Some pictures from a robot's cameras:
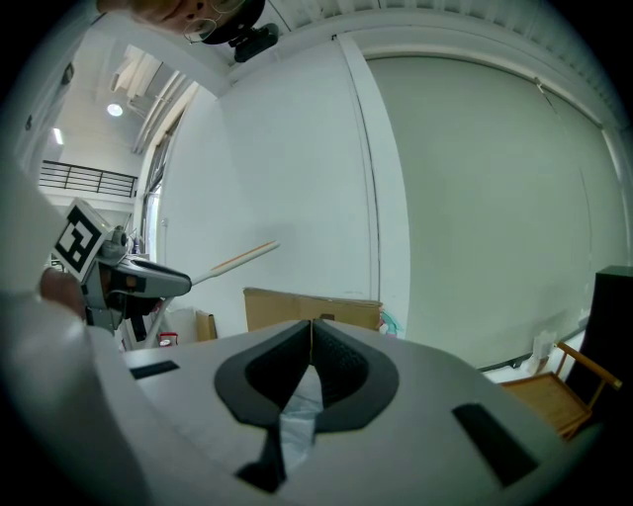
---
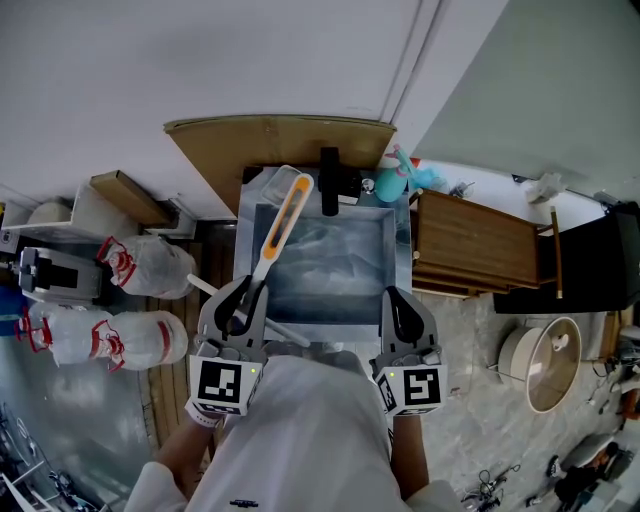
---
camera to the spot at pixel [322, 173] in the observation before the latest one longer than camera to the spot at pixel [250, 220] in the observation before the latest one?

No

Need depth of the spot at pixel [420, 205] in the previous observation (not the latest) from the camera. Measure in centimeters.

55.4 cm

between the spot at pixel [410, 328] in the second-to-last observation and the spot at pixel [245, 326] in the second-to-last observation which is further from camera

The spot at pixel [245, 326] in the second-to-last observation

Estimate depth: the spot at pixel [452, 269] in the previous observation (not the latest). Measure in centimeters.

50.9 cm

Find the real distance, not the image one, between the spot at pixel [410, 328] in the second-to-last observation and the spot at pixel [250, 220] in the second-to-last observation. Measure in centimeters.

90.0 cm

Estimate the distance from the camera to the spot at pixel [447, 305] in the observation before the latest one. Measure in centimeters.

51.3 cm

